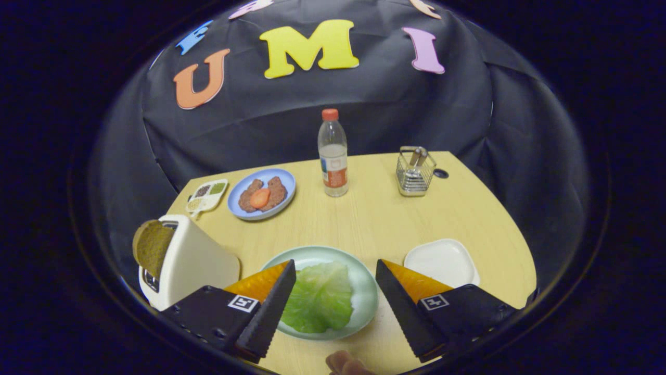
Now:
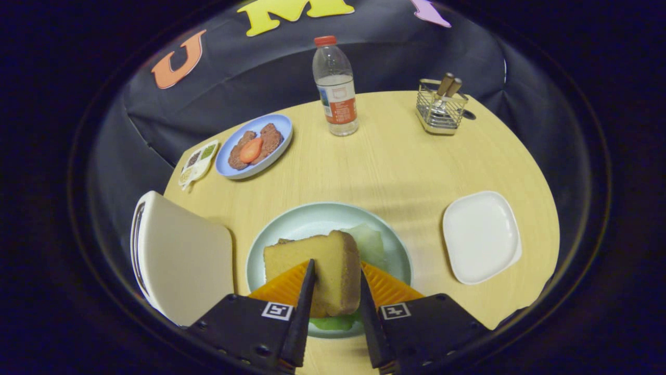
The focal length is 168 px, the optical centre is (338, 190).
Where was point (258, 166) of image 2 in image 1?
[266, 214]
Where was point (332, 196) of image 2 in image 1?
[323, 243]
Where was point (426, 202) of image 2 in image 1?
[394, 250]
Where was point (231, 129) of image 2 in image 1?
[240, 173]
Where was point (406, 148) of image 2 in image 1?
[383, 208]
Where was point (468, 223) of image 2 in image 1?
[427, 264]
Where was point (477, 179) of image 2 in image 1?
[440, 230]
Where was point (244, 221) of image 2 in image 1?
[251, 254]
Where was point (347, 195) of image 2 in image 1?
[334, 243]
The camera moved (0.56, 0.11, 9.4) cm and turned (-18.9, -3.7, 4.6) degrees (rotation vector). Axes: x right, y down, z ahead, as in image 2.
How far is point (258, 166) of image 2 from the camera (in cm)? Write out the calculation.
Same point in image 1: (266, 214)
Lens distortion: too large to triangulate
Estimated depth: about 28.0 cm
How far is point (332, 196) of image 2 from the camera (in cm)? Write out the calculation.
Same point in image 1: (323, 243)
Lens distortion: too large to triangulate
Estimated depth: about 25.0 cm
